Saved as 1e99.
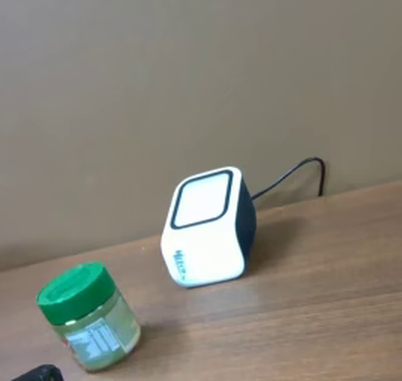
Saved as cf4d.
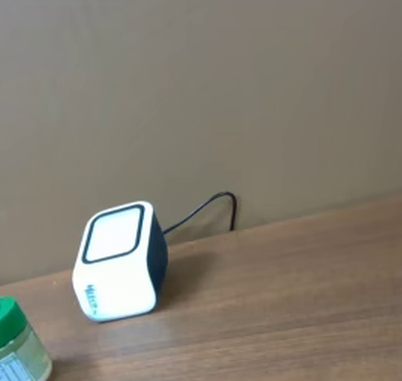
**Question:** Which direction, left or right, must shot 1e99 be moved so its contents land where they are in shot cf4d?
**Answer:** left

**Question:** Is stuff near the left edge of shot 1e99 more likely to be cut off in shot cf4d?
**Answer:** yes

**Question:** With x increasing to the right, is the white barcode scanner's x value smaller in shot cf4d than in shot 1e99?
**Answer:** yes

